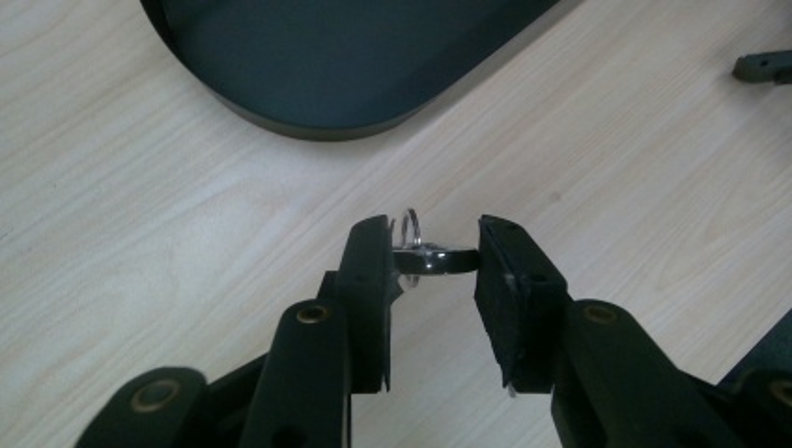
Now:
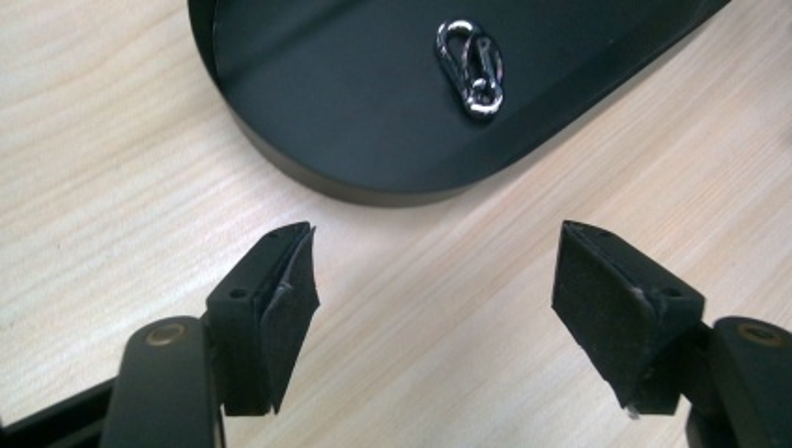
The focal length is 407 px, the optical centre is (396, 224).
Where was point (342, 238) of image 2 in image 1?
[293, 169]
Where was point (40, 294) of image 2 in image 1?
[47, 225]
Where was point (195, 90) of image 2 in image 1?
[150, 42]
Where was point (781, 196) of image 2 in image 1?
[696, 116]
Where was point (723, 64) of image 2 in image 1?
out of view
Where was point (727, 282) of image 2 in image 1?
[637, 195]
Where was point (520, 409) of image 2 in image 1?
[449, 303]
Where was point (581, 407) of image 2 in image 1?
hidden
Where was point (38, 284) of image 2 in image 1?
[44, 217]
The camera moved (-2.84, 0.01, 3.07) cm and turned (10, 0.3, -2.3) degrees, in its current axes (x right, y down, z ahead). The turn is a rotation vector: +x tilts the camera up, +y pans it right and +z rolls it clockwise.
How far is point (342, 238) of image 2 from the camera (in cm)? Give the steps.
Match in image 1: (293, 169)
Lens distortion: small
Corrected for the turn = (293, 169) rotated by (-10, -0.3, 2.3) degrees = (293, 236)
Disparity in x = 293 - 342 = -49 px
Pixels from centre = 293 - 396 = -103 px
Depth = (focal length * move right - pixels from centre * move ahead) / disparity = (407 * (-2.84) - (-103) * 3.07) / (-49) = (-1155.88 - (-316.21)) / (-49) = -839.67 / (-49) = 17.1 cm
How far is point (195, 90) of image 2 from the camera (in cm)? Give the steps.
Match in image 1: (150, 42)
Lens distortion: small
Corrected for the turn = (150, 42) rotated by (-10, -0.3, 2.3) degrees = (168, 112)
Disparity in x = 168 - 195 = -27 px
Pixels from centre = 168 - 396 = -228 px
Depth = (focal length * move right - pixels from centre * move ahead) / disparity = (407 * (-2.84) - (-228) * 3.07) / (-27) = (-1155.88 - (-699.96)) / (-27) = -455.92 / (-27) = 16.9 cm
